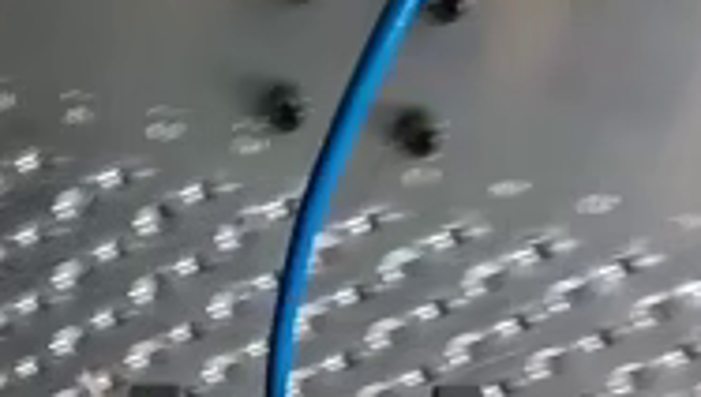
The point at (354, 204) is at a depth of 10.4 inches.
The point at (646, 211) is at a depth of 10.2 inches.
The 3D distance between the point at (646, 350) and the point at (354, 204) comes to 3.1 inches.
The distance of the point at (421, 222) from the point at (455, 147) is about 0.8 inches.
The point at (455, 147) appears at a camera distance of 10.1 inches.
The direct distance between the point at (534, 294) and the point at (646, 211) works out to 1.3 inches.
From the look of it, the point at (534, 294) is 10.7 inches from the camera.
